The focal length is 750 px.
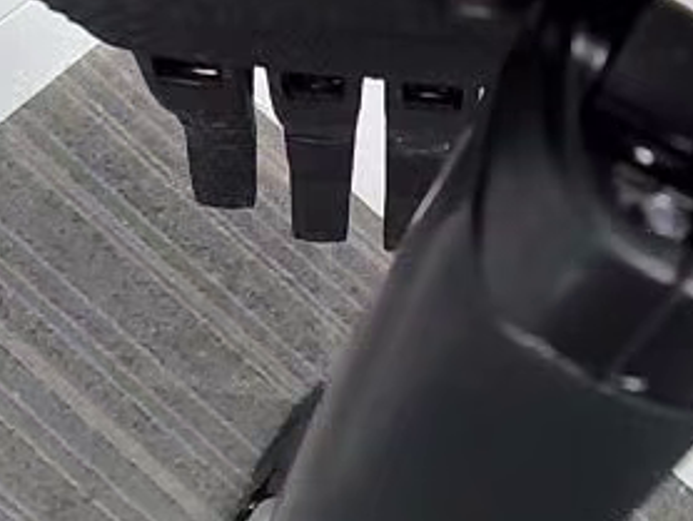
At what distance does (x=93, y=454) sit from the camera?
66.0cm

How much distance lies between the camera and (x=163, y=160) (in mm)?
717

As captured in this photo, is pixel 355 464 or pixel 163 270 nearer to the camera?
pixel 355 464

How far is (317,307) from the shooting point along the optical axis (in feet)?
2.25

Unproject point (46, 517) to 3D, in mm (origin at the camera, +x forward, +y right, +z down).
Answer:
(649, -238, 207)

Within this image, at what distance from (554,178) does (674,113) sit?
0.41 inches

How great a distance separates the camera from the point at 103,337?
68.2cm

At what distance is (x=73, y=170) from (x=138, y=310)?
0.14 metres

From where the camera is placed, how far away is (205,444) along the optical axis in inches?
25.94

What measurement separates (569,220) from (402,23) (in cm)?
2.3

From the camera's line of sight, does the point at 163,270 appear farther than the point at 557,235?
Yes

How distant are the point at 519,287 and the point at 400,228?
0.07 metres

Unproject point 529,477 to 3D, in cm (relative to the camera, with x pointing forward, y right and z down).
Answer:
(7.0, 1.7, 2.0)

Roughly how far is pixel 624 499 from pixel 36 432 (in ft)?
2.19

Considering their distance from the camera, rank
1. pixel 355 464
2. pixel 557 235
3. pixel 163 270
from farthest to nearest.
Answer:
pixel 163 270 > pixel 355 464 > pixel 557 235

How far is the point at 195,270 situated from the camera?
694 mm

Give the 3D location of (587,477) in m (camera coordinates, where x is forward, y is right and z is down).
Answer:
(0.067, 0.022, 0.020)

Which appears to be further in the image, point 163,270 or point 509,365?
point 163,270

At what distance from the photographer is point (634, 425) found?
6.2cm

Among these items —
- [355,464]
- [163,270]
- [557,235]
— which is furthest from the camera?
[163,270]

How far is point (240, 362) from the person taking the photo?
0.68 m

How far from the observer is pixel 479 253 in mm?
60
